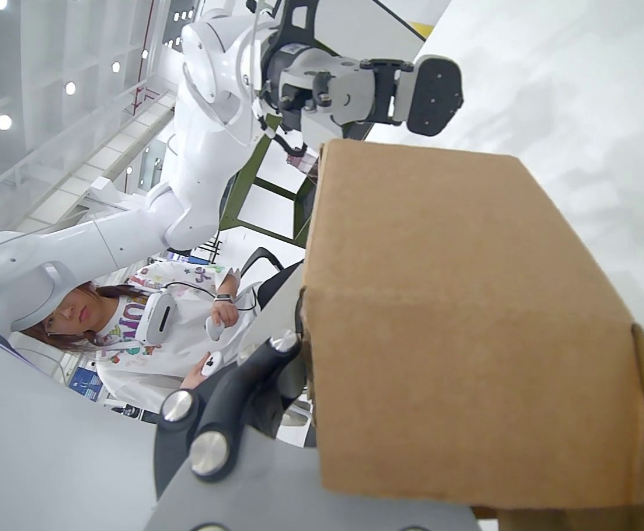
pixel (110, 513) vs pixel (544, 158) nearer: pixel (544, 158)
depth of pixel (275, 470) (centimeters): 5.7
camera depth of pixel (561, 52) (centimeters): 22.3
range pixel (110, 513) to pixel (561, 52) (centimeters): 67.7
pixel (535, 155) depth estimate (centimeters): 23.0
camera proximity pixel (312, 70) vs pixel (581, 384): pixel (581, 384)
